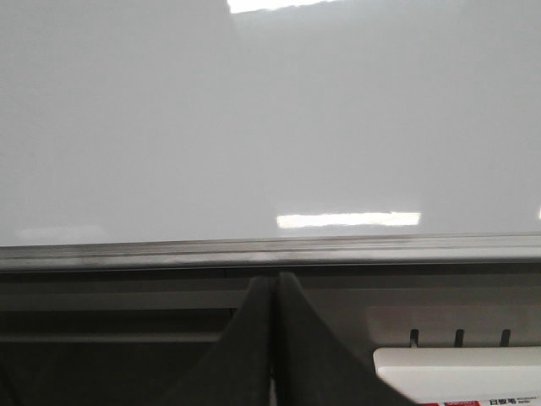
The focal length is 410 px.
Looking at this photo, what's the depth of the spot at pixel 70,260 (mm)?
Around 337 millimeters

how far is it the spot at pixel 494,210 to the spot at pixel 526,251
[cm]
Around 3.5 centimeters

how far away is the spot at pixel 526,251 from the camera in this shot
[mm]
Around 298 millimeters

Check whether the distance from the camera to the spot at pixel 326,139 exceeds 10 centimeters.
Yes

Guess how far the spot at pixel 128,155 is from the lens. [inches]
Around 13.6 inches

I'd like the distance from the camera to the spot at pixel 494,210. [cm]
Around 30.4 centimeters

